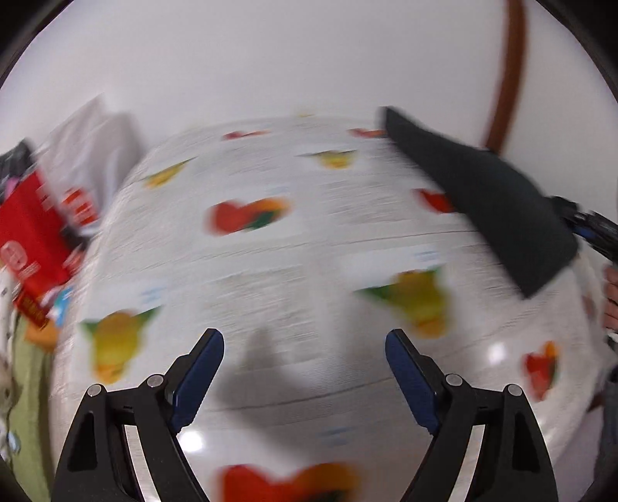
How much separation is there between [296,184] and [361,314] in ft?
0.563

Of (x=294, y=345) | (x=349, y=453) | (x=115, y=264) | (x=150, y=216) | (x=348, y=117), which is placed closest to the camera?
(x=349, y=453)

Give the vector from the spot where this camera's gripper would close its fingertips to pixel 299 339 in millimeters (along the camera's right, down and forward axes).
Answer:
(-3, 12, 16)

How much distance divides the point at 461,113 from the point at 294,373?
2.240ft

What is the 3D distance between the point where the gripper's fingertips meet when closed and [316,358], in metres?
0.024

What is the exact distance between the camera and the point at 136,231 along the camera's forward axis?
0.681ft

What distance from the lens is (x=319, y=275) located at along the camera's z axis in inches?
7.12

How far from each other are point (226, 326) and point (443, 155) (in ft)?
1.035

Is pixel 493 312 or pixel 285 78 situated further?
pixel 285 78

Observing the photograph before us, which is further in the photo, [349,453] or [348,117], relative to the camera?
[348,117]

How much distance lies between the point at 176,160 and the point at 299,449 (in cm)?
38.9

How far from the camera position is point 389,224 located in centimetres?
22.2

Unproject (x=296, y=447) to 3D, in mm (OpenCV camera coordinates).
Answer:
(-4, 100, 103)

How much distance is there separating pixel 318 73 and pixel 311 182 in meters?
0.300

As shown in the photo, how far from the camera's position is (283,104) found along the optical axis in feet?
1.329

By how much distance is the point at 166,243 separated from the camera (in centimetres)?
19.8

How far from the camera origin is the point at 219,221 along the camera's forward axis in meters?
0.218

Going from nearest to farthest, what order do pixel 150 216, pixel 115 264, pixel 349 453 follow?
pixel 349 453 < pixel 115 264 < pixel 150 216

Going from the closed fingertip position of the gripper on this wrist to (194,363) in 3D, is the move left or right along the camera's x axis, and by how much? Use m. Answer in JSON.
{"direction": "left", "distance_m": 0.041}

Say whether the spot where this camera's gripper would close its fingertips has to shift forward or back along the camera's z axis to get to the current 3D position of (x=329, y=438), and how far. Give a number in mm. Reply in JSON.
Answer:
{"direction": "back", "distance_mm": 24}

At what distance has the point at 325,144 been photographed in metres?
0.345

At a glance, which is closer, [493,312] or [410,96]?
[493,312]

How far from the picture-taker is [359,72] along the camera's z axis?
35.3 cm

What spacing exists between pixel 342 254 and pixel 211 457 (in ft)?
0.579

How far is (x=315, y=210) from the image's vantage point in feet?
0.758

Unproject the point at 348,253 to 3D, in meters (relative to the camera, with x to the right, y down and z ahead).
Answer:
(0.038, -0.011, 0.196)

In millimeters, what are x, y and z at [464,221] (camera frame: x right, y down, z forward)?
(194, -55, 235)
